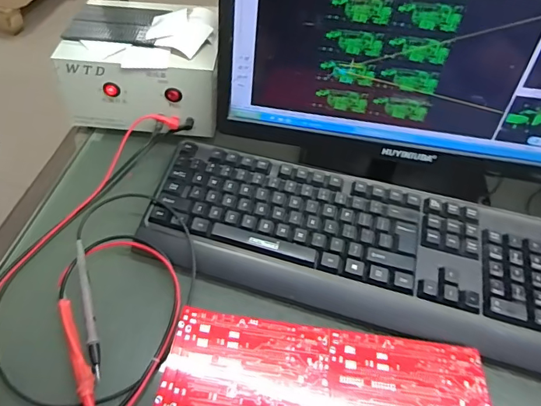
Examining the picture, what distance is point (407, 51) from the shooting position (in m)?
0.439

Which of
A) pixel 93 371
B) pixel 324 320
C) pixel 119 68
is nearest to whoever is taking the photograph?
pixel 93 371

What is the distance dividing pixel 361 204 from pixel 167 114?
26.5 cm

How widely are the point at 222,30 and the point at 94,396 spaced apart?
0.368m

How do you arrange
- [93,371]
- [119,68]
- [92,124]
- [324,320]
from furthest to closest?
[92,124]
[119,68]
[324,320]
[93,371]

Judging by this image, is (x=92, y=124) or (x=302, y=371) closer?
(x=302, y=371)

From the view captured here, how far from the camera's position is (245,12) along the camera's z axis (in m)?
0.432

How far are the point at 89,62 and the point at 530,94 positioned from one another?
47.5cm

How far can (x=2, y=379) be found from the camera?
39.0cm

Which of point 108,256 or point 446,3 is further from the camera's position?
point 108,256

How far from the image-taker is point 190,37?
52.6cm

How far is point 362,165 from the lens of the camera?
1.949ft

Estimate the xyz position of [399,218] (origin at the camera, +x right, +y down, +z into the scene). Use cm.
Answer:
(13.6, 1.5, 49.9)

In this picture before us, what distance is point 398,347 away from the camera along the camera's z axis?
1.405 ft

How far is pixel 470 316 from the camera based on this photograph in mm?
463

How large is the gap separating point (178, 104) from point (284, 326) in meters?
0.299

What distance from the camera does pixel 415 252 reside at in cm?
48.5

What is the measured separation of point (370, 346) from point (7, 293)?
36.0 cm

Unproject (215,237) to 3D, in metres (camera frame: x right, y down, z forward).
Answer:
(-0.060, 0.036, 0.477)

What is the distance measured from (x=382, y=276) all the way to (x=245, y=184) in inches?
6.76

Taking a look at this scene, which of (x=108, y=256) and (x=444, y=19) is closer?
(x=444, y=19)

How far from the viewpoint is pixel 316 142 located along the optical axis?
583 millimetres

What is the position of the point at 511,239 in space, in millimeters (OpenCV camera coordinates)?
(248, 36, 502)
